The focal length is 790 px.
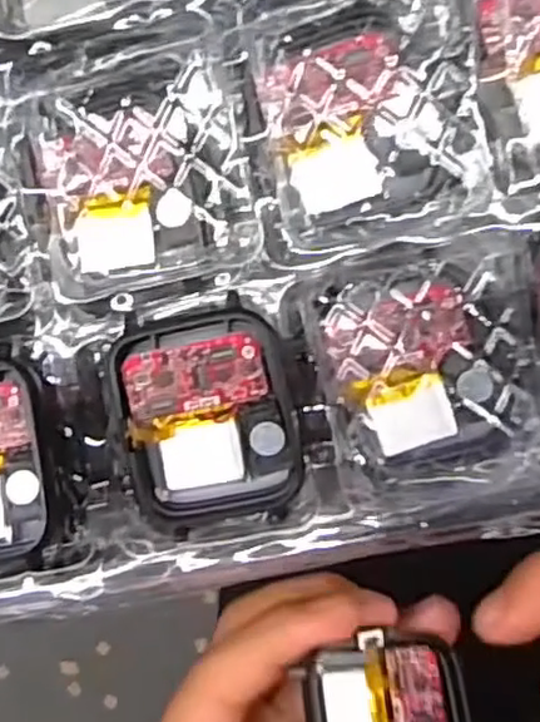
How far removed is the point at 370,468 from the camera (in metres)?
0.174

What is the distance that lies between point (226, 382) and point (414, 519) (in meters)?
0.050

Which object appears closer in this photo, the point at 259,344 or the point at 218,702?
the point at 259,344

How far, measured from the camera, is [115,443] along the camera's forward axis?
16.8 centimetres

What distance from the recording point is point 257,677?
202mm

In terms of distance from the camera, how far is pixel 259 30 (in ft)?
0.536

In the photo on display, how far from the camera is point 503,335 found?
0.168 meters

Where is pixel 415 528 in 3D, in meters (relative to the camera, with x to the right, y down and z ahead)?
(0.031, 0.036, 0.175)

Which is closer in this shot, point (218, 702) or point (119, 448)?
point (119, 448)

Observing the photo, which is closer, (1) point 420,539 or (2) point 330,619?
(1) point 420,539

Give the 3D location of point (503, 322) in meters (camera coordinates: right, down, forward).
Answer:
(0.048, -0.008, 0.168)

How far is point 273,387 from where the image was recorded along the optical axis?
168 millimetres

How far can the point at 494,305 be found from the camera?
0.550ft

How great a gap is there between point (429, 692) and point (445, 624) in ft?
0.058

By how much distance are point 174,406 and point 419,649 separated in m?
0.097

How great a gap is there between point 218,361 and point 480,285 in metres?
0.057

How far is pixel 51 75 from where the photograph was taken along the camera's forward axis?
0.169 metres

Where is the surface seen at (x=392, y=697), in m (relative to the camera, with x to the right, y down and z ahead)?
(0.031, 0.084, 0.203)

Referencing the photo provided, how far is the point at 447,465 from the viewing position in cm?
17.2

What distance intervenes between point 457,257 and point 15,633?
1089 millimetres
